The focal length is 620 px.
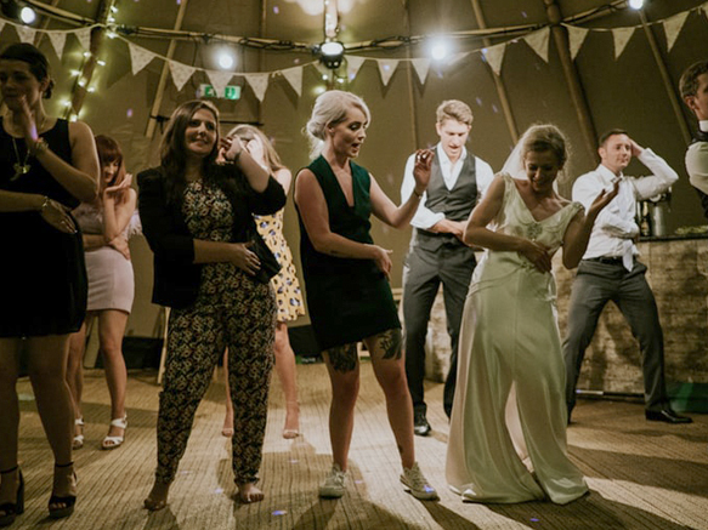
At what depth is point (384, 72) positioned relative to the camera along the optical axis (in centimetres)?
589

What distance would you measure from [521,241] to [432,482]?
0.94m

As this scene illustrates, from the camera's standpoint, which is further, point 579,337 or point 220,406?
point 220,406

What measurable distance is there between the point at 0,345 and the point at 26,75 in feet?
2.69

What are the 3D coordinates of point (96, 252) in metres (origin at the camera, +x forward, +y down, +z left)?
(2.98, -0.06, 1.24)

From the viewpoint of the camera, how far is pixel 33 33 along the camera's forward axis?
15.6ft

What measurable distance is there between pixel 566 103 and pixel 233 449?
4.71 metres

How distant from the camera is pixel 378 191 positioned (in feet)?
7.67

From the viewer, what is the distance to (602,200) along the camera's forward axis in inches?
84.1

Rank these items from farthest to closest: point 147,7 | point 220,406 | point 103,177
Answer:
point 147,7, point 220,406, point 103,177

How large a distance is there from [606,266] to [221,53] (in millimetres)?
4225

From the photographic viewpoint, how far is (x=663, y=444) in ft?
9.24

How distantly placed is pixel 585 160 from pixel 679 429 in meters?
3.08

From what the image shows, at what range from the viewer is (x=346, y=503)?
207 cm

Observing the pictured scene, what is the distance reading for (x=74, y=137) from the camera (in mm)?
1987

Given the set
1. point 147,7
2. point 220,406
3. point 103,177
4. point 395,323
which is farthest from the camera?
point 147,7

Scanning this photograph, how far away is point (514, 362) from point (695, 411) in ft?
6.41

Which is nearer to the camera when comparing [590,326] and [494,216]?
[494,216]

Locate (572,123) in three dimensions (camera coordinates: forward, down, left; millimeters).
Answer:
(5623, -1292, -1988)

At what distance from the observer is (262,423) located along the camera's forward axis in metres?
2.07

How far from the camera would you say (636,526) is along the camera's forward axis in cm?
181

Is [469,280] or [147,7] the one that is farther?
[147,7]

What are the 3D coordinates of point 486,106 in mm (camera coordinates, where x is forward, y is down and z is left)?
(5881, -1514, -1260)
